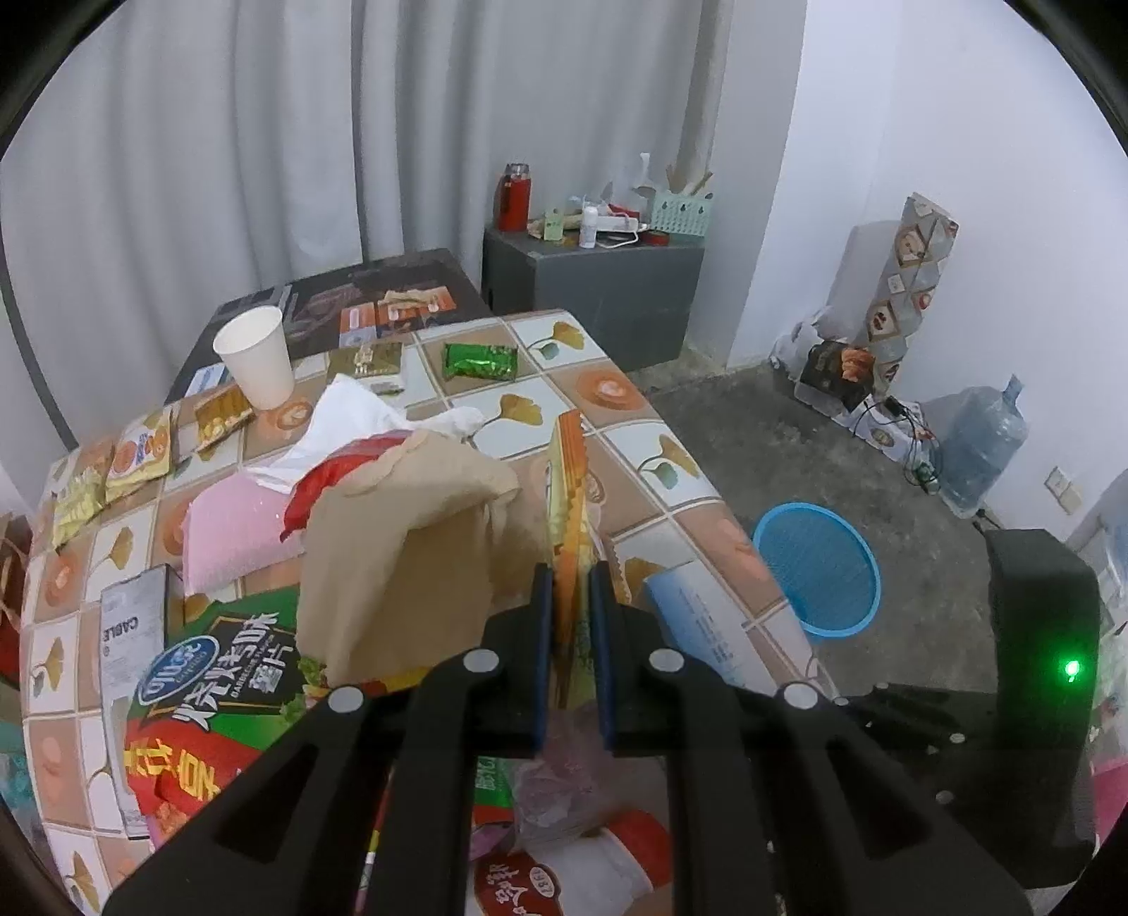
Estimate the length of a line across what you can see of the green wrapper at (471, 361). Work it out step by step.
Actual size ≈ 7.1 cm
Edges: (444, 360), (518, 364)
Size in the image = sqrt((518 - 444)^2 + (364 - 360)^2) = 74 px
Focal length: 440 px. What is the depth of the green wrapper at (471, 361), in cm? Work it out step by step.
Distance from the camera = focal length * actual size / size in the image = 440 * 7.1 / 74 = 42.2 cm
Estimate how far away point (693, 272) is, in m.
1.115
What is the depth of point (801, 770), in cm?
4.7
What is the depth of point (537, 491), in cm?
30.6
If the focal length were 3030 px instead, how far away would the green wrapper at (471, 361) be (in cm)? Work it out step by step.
Distance from the camera = focal length * actual size / size in the image = 3030 * 7.1 / 74 = 290.7 cm
